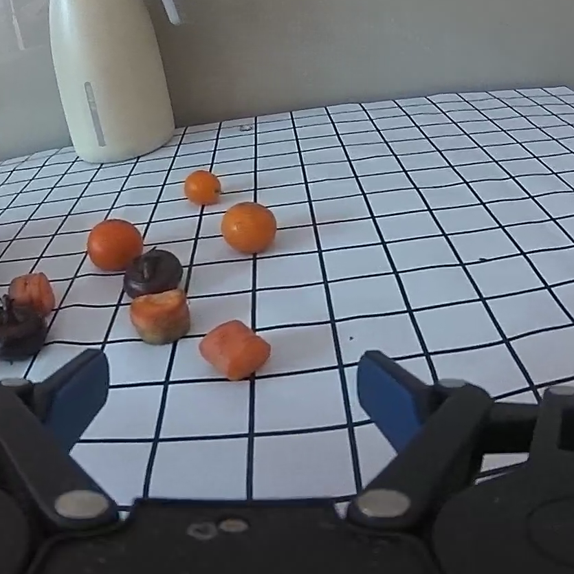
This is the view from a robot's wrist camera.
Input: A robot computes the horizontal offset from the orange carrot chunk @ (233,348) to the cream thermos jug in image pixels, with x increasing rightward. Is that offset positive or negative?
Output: negative
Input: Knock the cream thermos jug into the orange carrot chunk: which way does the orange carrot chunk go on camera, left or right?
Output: right
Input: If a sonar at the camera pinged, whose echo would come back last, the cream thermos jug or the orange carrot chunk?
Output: the cream thermos jug
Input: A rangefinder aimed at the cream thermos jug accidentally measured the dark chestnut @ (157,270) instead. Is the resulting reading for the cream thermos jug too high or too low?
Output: too low
